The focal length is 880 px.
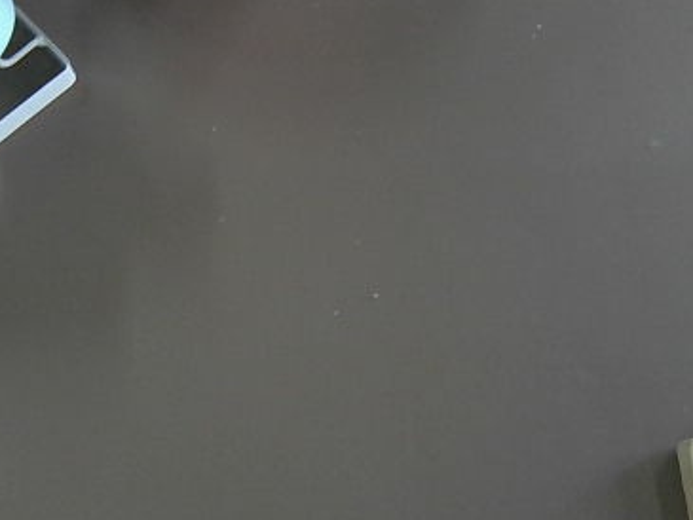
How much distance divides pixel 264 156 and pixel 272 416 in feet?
0.46

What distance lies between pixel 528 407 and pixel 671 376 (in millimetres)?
75

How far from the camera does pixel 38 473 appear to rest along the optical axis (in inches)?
16.64

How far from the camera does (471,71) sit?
0.50 meters

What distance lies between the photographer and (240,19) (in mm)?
502

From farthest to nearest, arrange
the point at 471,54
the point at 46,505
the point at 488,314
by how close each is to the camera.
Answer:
1. the point at 471,54
2. the point at 488,314
3. the point at 46,505

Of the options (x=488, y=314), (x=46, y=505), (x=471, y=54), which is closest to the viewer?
(x=46, y=505)

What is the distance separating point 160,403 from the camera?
435 millimetres

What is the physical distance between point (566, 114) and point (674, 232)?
3.41 inches

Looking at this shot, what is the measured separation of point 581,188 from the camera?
47.8 centimetres

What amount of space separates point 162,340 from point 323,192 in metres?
0.12

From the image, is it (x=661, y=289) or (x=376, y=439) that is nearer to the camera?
(x=376, y=439)

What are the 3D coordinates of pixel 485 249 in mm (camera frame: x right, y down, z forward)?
(73, -6, 466)

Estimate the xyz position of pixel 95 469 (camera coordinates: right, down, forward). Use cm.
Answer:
(-12.1, 10.1, 42.4)

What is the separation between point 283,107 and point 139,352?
0.15 metres

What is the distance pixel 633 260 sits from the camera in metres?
0.47

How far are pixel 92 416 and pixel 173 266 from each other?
85mm

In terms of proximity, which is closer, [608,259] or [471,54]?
[608,259]

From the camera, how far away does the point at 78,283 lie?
45.2cm

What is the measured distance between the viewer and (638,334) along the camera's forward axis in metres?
0.46

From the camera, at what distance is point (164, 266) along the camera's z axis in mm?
456

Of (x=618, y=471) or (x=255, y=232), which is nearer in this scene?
(x=618, y=471)

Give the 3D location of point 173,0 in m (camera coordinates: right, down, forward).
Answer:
(-0.099, -0.148, 0.504)
